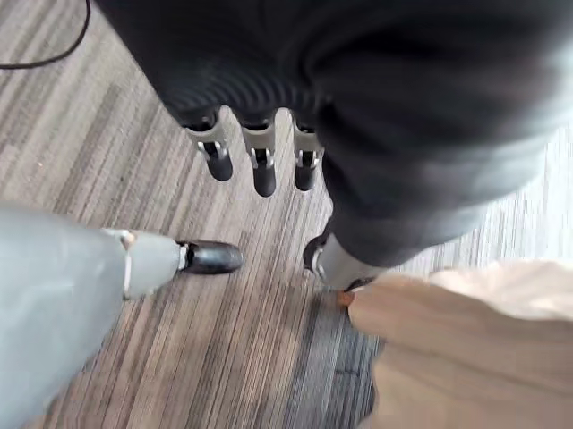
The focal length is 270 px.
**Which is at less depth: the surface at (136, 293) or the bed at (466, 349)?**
Looks like the surface at (136, 293).

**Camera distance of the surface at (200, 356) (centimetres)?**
I'd say 51.3 cm.

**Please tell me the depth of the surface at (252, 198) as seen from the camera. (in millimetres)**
Estimated at 591 mm.

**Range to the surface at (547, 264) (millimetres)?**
Maybe 300 mm.

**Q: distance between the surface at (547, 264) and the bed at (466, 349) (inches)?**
I'd say 5.2 in.

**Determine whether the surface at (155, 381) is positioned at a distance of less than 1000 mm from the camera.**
Yes.

